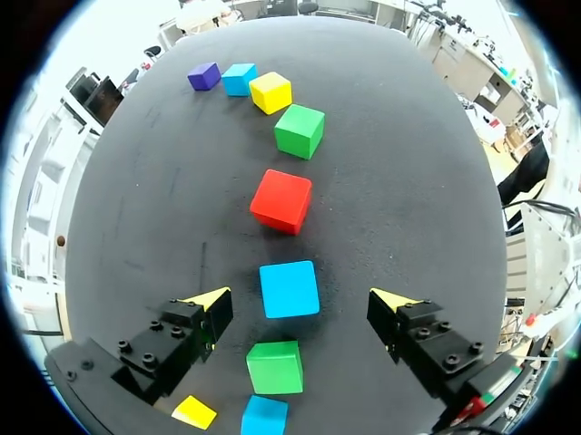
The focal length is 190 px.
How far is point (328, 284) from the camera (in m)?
0.129
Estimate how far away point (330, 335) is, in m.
0.118
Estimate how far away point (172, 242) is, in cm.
13.8
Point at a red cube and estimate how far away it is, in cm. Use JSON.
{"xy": [282, 200], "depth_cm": 11.4}
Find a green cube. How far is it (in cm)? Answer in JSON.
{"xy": [274, 367], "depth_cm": 8.9}
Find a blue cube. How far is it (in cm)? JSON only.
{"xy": [289, 288], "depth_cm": 10.1}
